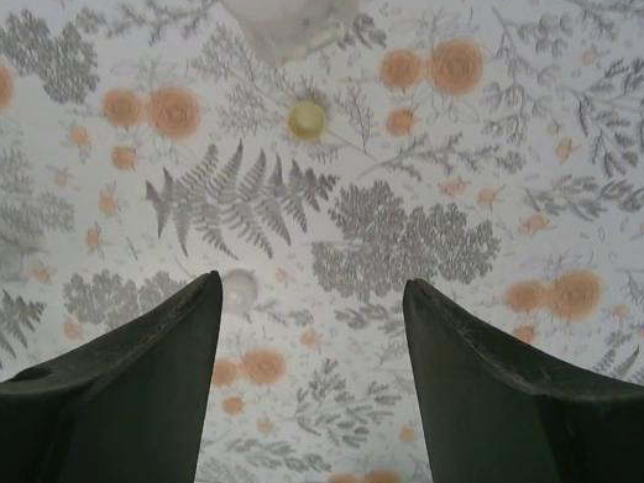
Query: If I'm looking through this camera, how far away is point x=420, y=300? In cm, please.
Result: Depth: 13 centimetres.
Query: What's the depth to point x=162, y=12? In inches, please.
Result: 14 inches.
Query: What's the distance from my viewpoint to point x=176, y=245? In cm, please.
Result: Somewhere near 41 centimetres.
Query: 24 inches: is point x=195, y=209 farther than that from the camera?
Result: no
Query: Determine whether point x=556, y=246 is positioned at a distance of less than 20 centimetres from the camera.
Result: no
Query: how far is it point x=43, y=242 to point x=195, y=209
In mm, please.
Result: It comes to 139 millimetres.
